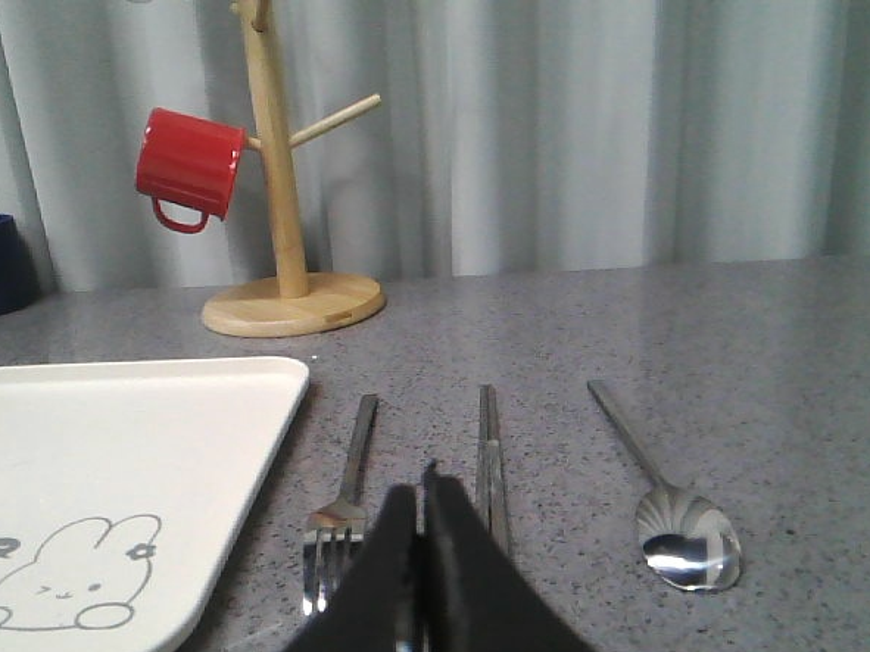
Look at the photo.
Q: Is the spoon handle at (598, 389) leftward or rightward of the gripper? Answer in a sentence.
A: Relative to my fingers, the spoon handle at (598, 389) is on my right.
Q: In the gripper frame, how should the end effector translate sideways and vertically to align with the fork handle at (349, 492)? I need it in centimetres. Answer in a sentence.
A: The alignment correction needed for the fork handle at (349, 492) in gripper coordinates is 3.3 cm left and 11.1 cm down.
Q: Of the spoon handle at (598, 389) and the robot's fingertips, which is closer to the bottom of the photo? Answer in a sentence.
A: The robot's fingertips are closer to the bottom edge than the spoon handle at (598, 389).
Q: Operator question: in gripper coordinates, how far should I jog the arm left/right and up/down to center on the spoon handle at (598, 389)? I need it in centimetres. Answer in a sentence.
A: To center the spoon handle at (598, 389) on the tool axis, the gripper moves 10.2 cm right and 10.3 cm down.
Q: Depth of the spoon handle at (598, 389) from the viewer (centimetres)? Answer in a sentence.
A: The spoon handle at (598, 389) lies at roughly 41.6 cm from the camera.
